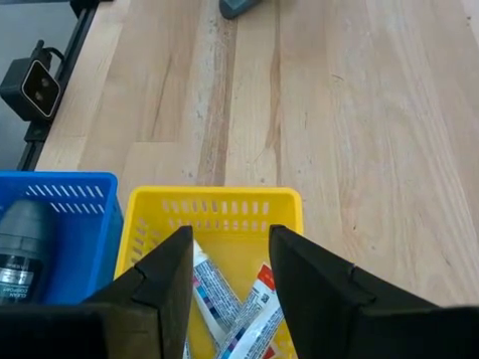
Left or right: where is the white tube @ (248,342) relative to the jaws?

Right.

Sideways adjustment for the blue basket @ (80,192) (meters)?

0.101 m to the left.

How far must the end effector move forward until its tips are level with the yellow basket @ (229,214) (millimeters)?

About 113 mm.

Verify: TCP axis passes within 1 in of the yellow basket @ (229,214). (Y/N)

N.

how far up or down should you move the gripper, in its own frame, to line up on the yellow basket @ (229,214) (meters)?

0.046 m down.

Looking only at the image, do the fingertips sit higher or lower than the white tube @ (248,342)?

Higher.

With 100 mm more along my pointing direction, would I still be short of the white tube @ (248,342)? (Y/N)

N.

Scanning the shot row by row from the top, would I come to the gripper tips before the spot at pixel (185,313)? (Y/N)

Y.

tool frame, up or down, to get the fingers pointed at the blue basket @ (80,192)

Down.

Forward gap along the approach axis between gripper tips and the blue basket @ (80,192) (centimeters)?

About 13.4 cm.

